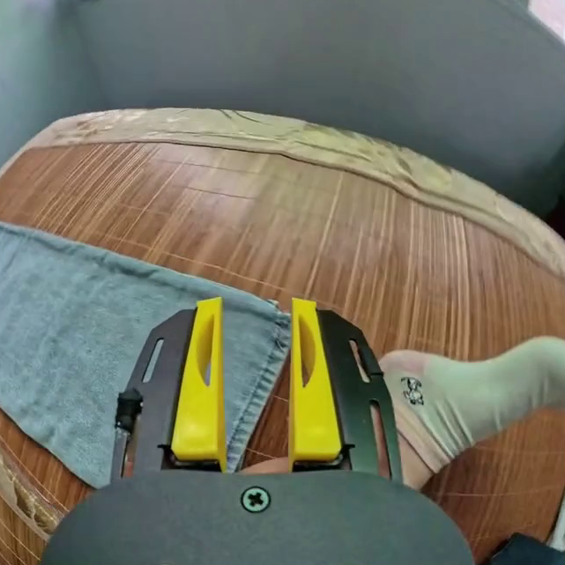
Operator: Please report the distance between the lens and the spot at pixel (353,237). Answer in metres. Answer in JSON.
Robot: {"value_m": 0.298}
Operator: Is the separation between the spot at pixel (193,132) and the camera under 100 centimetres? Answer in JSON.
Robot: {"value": true}
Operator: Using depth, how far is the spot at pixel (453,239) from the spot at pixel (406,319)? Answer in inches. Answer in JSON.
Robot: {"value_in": 6.7}
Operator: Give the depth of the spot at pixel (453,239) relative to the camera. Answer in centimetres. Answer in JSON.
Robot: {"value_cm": 31.8}
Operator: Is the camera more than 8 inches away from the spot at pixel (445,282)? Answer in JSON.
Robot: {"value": true}
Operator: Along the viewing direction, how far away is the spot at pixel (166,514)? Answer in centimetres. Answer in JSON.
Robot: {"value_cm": 3.2}
